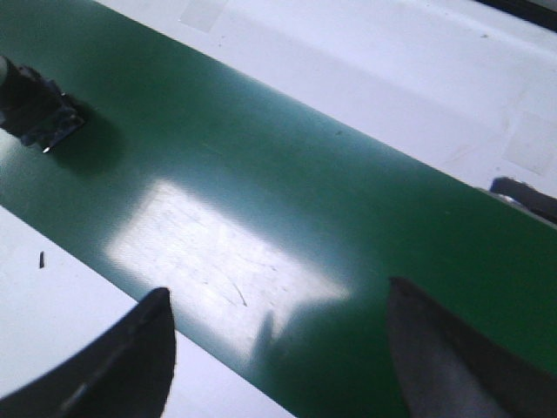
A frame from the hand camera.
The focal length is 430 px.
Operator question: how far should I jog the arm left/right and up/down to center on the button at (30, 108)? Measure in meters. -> 0.144 metres left and 0.033 metres up
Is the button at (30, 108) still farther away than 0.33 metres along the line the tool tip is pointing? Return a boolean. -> false
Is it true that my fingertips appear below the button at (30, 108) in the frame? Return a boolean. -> true
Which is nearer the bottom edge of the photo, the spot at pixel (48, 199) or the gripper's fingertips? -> the gripper's fingertips
